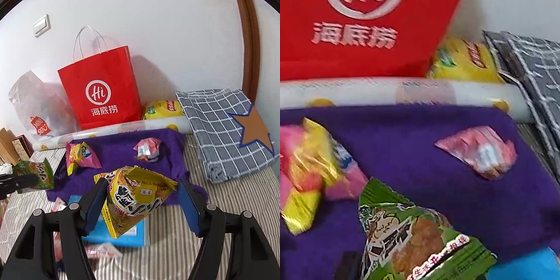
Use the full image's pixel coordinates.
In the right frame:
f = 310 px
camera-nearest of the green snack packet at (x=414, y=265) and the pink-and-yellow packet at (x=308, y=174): green snack packet
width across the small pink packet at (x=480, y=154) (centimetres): 5.0
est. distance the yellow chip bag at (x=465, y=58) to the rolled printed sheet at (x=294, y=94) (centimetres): 28.0
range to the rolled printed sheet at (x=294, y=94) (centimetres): 30.2
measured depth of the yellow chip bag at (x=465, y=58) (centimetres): 45.8
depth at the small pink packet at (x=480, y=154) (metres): 0.327
